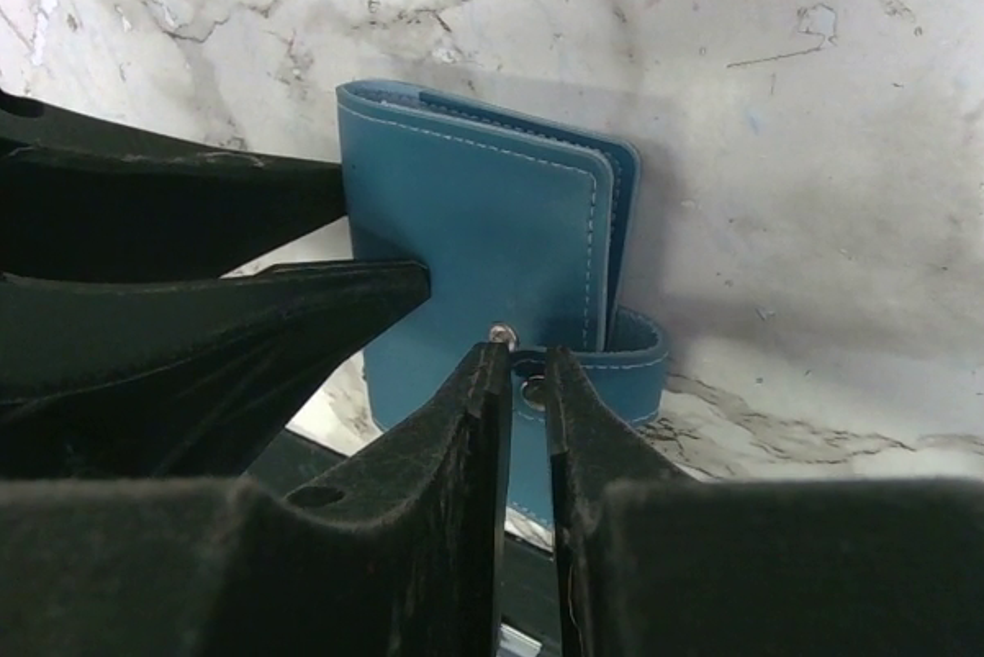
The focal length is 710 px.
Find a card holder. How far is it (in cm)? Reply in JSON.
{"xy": [492, 192], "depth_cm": 15.1}
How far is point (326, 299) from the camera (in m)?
0.151
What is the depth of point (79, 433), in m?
0.124
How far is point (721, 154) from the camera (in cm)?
14.2
